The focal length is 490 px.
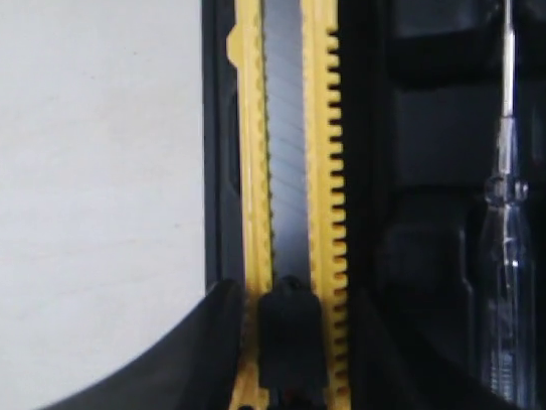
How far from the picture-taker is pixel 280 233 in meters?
0.109

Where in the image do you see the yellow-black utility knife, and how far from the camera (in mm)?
(287, 177), 108 mm

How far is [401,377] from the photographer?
0.078 meters

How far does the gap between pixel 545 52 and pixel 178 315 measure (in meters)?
0.140

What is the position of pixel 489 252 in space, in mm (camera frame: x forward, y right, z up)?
(123, 54, -12)

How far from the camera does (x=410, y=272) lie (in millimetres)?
129

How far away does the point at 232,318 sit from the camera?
97mm

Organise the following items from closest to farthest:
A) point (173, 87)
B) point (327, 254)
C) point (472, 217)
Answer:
point (327, 254), point (472, 217), point (173, 87)

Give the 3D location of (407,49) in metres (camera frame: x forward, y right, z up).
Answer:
(0.128, 0.035, 0.040)

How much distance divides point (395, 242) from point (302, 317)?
0.038 m

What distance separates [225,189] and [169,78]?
0.193ft

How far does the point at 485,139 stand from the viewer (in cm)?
12.8

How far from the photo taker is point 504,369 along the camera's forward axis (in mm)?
124

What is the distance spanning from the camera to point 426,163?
135 mm

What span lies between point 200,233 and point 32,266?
0.078m

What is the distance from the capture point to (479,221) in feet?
0.412

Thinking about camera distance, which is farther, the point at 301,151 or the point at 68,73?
the point at 68,73

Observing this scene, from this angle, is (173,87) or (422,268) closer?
(422,268)
